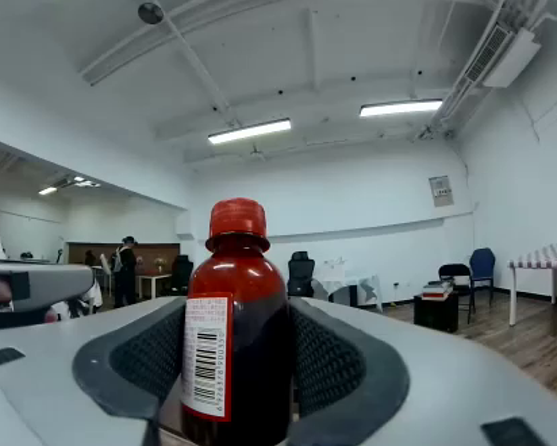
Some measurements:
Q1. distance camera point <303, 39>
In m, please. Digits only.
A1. 2.01

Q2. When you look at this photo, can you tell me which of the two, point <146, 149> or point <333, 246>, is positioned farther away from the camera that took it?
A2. point <333, 246>

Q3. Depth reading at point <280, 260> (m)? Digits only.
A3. 4.20

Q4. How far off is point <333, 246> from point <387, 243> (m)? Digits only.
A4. 1.05

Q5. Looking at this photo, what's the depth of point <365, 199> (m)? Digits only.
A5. 3.99

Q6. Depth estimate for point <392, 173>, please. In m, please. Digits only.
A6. 3.94

